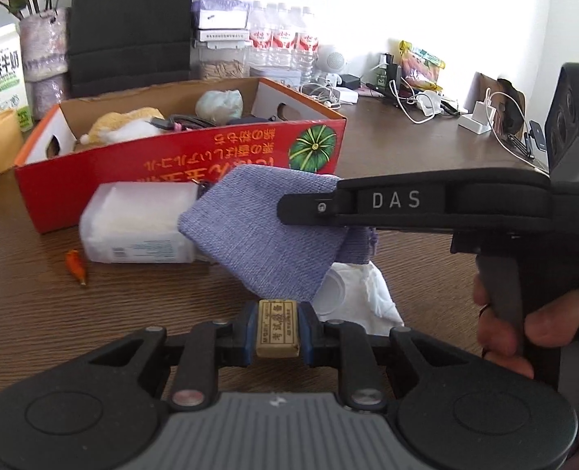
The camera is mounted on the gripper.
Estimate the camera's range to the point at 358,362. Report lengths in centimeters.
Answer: 7.5 cm
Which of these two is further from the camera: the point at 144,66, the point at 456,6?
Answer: the point at 456,6
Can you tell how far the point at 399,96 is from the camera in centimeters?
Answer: 78.5 cm
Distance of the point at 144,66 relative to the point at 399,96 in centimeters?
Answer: 67.7 cm
